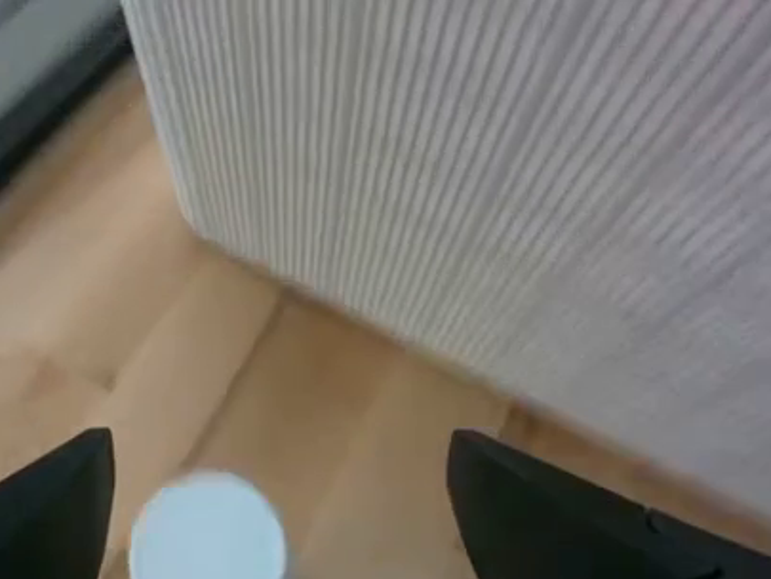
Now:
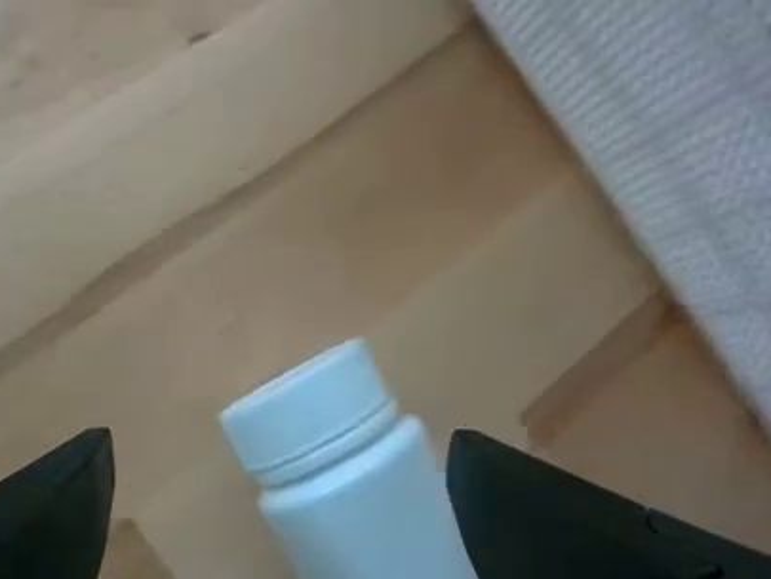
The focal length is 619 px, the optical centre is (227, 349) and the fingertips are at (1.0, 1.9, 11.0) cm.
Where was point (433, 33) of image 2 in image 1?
[262, 310]
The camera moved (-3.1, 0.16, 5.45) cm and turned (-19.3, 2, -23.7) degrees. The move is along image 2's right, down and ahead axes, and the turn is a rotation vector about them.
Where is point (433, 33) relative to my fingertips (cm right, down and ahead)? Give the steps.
Match in image 1: (262, 310)
Lens distortion: small
With the camera's turn undone = (262, 310) rotated by (19.3, -2, 23.7) degrees = (301, 109)
Parallax in x = 301 - 433 = -132 px
Pixels from centre = 301 - 227 = 74 px
Depth = (focal length * move right - pixels from centre * move ahead) / parallax = (619 * (-3.1) - 74 * 5.45) / (-132) = (-1918.9 - 403.3) / (-132) = -2322.2 / (-132) = 17.6 cm
Right of the camera = (x - centre x) * depth / focal length = (433 - 227) * 17.6 / 619 = 5.9 cm
Down from the camera = (y - centre y) * depth / focal length = (33 - 349) * 17.6 / 619 = -9.0 cm
Offset = (right, down, depth) - fingertips = (5.9, -9.0, 17.6) - (1.0, 1.9, 11.0) = (4.9, -10.9, 6.6) cm
Between the fingers? no
